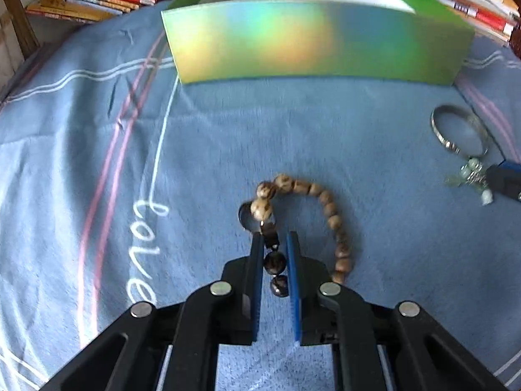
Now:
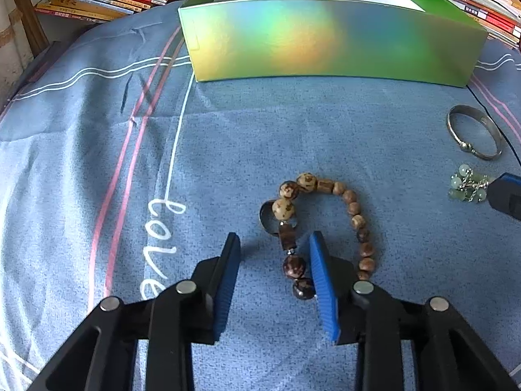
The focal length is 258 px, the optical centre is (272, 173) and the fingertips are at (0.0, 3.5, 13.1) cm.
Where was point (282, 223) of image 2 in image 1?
[262, 222]
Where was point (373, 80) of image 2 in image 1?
[357, 80]
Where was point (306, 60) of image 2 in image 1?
[290, 61]
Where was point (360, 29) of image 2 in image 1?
[347, 30]
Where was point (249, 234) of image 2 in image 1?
[229, 235]
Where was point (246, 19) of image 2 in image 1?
[231, 21]
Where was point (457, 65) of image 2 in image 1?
[445, 64]
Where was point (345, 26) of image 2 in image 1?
[331, 27]
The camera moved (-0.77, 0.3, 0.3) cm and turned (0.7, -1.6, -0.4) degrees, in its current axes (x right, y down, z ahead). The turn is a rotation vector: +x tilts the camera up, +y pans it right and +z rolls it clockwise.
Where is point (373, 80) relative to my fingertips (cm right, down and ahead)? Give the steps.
Same point in image 1: (357, 80)
Lens distortion: too large to triangulate
Depth ≈ 20.8 cm
Right of the camera ≈ 9.0 cm
Down from the camera ≈ -8.3 cm
From the fingertips = (right, down, depth) − fingertips = (9.0, -8.3, 20.8) − (0.0, 3.5, 13.1) = (9.0, -11.8, 7.7) cm
Would closing now pinch that exact spot? no
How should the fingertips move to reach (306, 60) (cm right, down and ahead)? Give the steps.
Same point in image 1: (290, 61)
Lens distortion: small
Without the rotation = (290, 61) rotated by (-0.7, 1.6, 0.4) degrees = (298, 65)
Shift in x = 298 − 306 = -8 px, too small to triangulate
Depth ≈ 19.6 cm
Right of the camera ≈ 2.8 cm
Down from the camera ≈ -9.2 cm
From the fingertips = (right, down, depth) − fingertips = (2.8, -9.2, 19.6) − (0.0, 3.5, 13.1) = (2.8, -12.7, 6.5) cm
Would closing now pinch that exact spot? no
